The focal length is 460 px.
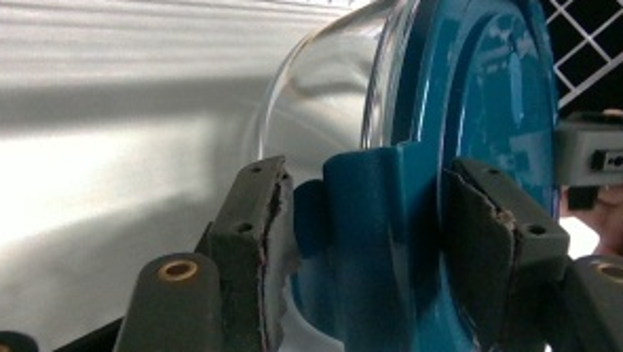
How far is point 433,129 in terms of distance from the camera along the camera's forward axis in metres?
0.10

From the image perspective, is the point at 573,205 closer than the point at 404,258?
No

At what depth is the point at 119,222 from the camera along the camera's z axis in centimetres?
13.9

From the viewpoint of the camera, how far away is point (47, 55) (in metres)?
0.16

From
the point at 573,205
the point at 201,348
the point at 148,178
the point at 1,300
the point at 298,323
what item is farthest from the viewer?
the point at 573,205

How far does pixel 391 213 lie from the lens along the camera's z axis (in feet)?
0.29

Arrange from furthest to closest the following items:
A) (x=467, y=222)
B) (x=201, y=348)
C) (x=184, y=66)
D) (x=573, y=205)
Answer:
(x=573, y=205), (x=184, y=66), (x=467, y=222), (x=201, y=348)

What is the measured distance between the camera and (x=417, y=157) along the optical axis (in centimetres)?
9.0

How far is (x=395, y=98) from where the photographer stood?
9.5cm

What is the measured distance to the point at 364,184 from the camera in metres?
0.09

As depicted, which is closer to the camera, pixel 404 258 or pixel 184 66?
pixel 404 258

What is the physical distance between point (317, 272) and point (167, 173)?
0.236 ft

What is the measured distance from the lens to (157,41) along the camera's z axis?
19.5cm

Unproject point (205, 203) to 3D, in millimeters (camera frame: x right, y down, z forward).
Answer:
(-37, 10, 162)

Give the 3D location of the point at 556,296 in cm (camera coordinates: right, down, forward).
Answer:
(3.8, 1.9, 6.9)

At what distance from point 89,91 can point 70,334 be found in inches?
3.27

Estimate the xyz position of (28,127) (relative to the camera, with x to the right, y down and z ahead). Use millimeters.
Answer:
(-84, -14, 138)

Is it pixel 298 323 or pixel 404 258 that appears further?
pixel 298 323

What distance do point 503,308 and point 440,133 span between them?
39 millimetres

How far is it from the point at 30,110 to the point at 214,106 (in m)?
0.07

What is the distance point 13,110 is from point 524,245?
0.14 m

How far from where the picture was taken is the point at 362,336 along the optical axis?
9.7 centimetres
